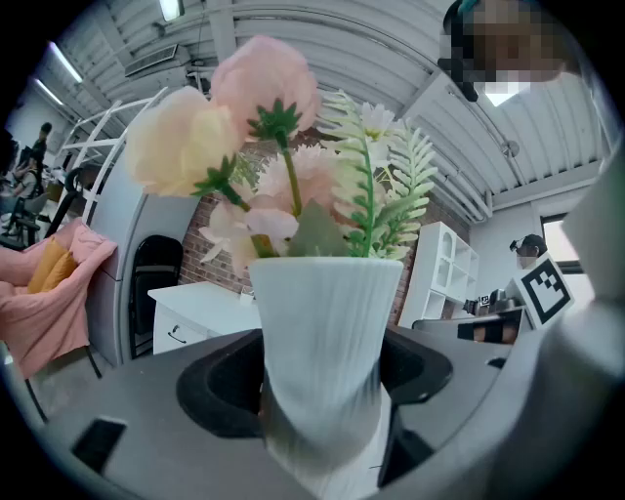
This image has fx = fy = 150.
Operator: Depth estimate for the point at (217, 272), please. I need it in centimetres. Digits only.
Robot: 105.4
Operator: Depth estimate for the point at (267, 289), please. I need it in centimetres. Digits only.
Robot: 6.9
Operator: Depth estimate for the point at (207, 300), please. I need it in centimetres. Digits only.
Robot: 71.8
Operator: Depth estimate for the point at (438, 258), please. I need it in centimetres. Digits only.
Robot: 111.0
Operator: Depth estimate for the point at (229, 299), please. I need it in centimetres. Digits only.
Robot: 87.8
Operator: Depth estimate for the point at (357, 373), please. I need it in centimetres. Digits only.
Robot: 6.6
Operator: What's the camera's distance to the point at (285, 345)? I need it in centimetres. Digits only.
Robot: 6.8
Operator: How far do you reckon the point at (229, 299) is from the point at (207, 300)? I need it in centimetres. Digits only.
Robot: 17.1
